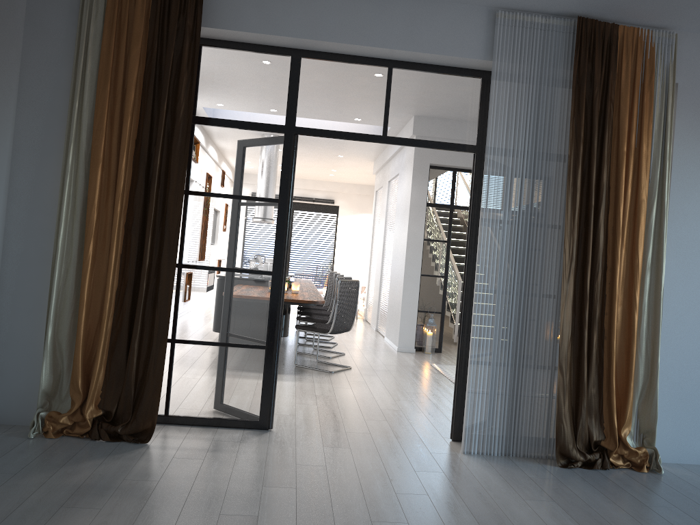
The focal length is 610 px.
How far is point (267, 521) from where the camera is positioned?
2811mm

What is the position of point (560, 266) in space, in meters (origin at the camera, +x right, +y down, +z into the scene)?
(1.46, 0.14, 4.19)

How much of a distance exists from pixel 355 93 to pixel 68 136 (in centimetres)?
194

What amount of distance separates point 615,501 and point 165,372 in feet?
9.67

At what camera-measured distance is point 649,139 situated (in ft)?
13.8

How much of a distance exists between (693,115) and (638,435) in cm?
230

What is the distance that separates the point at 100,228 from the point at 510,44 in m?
3.01

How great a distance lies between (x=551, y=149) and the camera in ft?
13.8

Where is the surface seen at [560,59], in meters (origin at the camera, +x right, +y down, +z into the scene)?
(1.47, -1.30, 4.23)

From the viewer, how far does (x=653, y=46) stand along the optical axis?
4270mm

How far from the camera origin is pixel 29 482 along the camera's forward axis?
302cm

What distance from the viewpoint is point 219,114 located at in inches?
168

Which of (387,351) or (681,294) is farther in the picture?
(387,351)

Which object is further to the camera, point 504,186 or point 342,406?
point 342,406

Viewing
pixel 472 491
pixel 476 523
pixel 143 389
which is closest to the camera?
pixel 476 523

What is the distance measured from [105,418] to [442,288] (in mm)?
5787

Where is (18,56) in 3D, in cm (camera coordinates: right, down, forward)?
(-213, -122, 390)

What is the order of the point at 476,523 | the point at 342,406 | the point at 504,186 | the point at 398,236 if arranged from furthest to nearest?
the point at 398,236
the point at 342,406
the point at 504,186
the point at 476,523

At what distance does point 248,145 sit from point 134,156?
0.78m

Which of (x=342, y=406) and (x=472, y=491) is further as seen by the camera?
(x=342, y=406)

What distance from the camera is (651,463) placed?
13.4 ft

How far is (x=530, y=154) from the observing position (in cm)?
420

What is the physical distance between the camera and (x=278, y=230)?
427 cm
